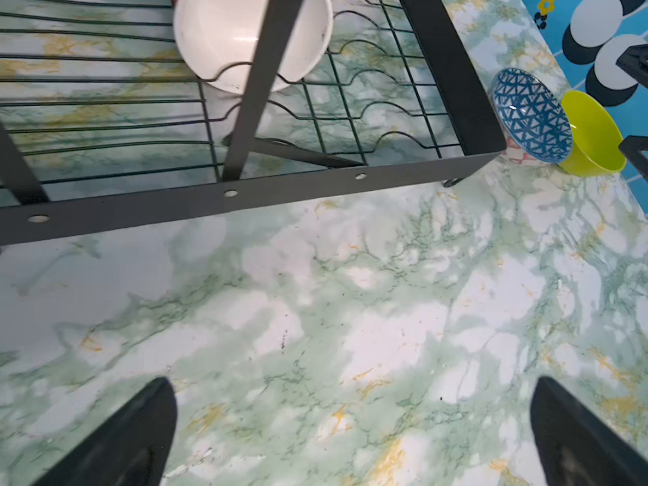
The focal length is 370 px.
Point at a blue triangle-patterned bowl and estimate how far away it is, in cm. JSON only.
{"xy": [530, 111], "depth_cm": 45.9}
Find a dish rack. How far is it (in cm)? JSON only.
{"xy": [40, 123], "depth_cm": 25.6}
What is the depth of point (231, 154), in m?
0.204
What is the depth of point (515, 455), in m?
0.305
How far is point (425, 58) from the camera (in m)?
0.421
